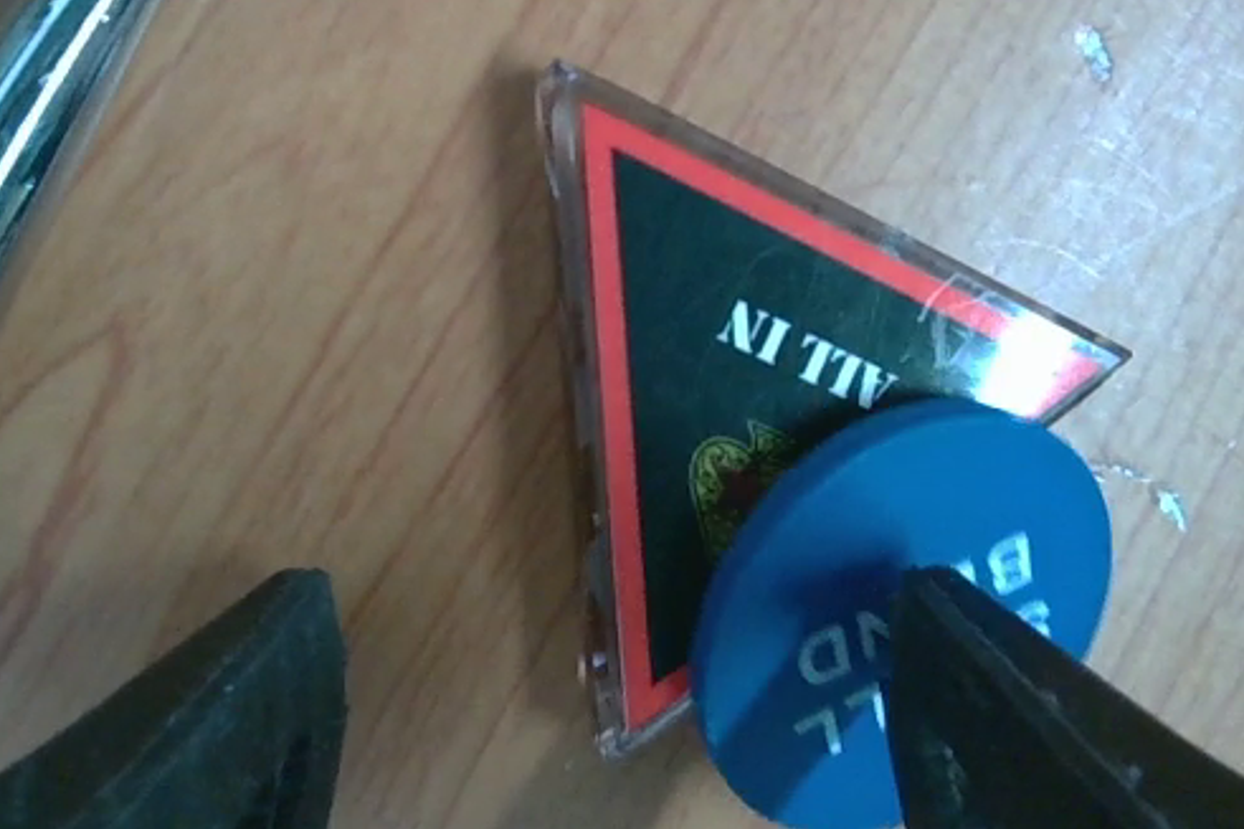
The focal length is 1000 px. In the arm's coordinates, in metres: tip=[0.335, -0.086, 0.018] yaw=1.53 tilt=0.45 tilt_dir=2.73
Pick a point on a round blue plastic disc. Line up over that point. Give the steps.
Round blue plastic disc: at (969, 488)
Spot straight below the gripper: (610, 631)
Offset right in the image ≈ 0.034 m
Offset up in the image ≈ 0.013 m
Image right, in the arm's axes = (cos(yaw), sin(yaw)) = (cos(1.53), sin(1.53)) = (0.041, 0.999)
Image up, in the arm's axes = (-sin(yaw), cos(yaw)) = (-0.999, 0.041)
Move = offset right × image right + offset up × image up = 0.034 × (0.041, 0.999) + 0.013 × (-0.999, 0.041) = (-0.012, 0.034) m
New position = tip + move = (0.335, -0.086) + (-0.012, 0.034) = (0.323, -0.052) m
Length of the move = √((-0.012)² + 0.034²) = 0.036 m
Lined up to begin with (within 0.02 m)? 0.036 ≥ 0.02, so no
